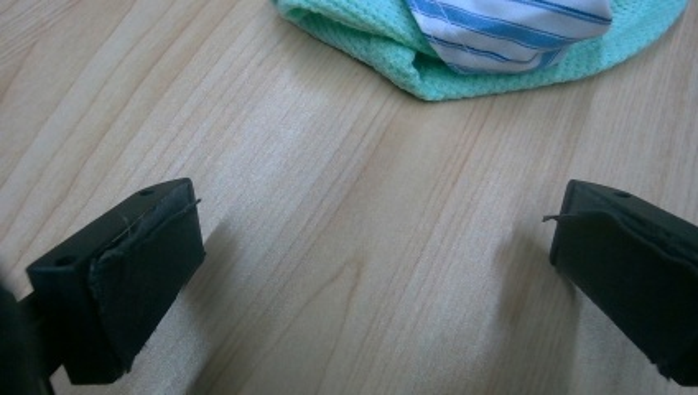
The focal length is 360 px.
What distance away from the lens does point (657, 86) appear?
0.119 m

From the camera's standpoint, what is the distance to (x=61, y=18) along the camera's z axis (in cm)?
13.0

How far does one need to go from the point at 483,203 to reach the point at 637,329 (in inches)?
1.84

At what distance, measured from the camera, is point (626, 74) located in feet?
0.398

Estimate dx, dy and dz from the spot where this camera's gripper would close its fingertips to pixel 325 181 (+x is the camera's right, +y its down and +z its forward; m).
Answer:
(-0.017, -0.007, -0.006)

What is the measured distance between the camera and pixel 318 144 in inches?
4.34

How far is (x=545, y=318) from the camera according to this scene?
9.2cm

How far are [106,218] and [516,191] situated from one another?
0.335ft

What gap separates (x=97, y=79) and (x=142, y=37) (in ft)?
0.072

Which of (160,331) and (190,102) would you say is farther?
(190,102)

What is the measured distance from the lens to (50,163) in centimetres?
10.7

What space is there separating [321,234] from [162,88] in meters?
0.074

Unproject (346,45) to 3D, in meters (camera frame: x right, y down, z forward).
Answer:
(-0.001, -0.051, 0.118)

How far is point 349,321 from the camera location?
0.298 ft

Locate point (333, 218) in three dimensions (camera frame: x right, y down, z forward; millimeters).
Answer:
(-4, 6, 101)

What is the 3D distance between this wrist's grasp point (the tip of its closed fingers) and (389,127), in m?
0.024

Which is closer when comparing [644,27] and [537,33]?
[537,33]

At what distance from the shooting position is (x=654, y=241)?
0.060 m

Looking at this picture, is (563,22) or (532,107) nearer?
(563,22)

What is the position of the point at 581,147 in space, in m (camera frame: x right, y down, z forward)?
(0.073, -0.016, 0.111)

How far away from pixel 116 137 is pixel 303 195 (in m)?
0.063

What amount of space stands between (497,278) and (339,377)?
4.8 centimetres

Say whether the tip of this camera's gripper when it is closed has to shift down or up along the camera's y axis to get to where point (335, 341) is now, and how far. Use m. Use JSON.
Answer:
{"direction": "down", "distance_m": 0.034}

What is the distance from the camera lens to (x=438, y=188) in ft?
0.345

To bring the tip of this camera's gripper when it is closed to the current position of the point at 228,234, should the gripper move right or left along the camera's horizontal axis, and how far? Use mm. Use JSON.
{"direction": "left", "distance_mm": 44}
